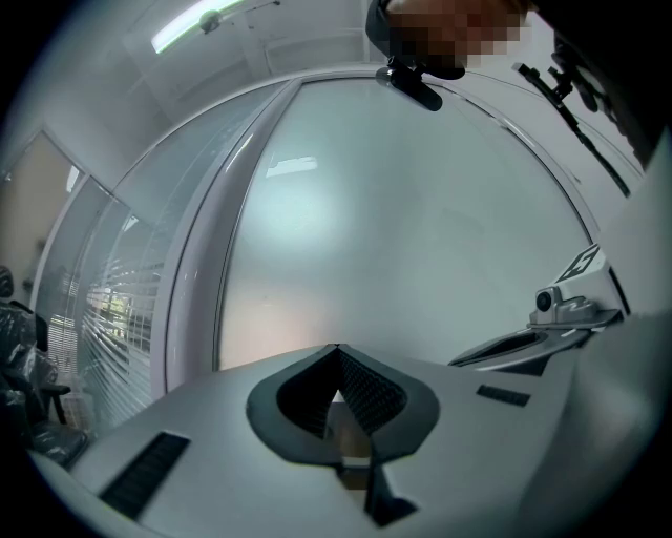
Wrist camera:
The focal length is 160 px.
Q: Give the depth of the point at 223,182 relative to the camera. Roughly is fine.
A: around 0.18 metres
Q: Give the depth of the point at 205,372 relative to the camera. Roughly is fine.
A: around 0.12 metres
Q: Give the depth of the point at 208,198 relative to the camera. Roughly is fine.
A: around 0.17 metres
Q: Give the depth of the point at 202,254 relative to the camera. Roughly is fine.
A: around 0.14 metres
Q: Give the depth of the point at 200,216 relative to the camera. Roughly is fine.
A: around 0.16 metres
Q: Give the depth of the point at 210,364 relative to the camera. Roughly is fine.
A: around 0.13 metres
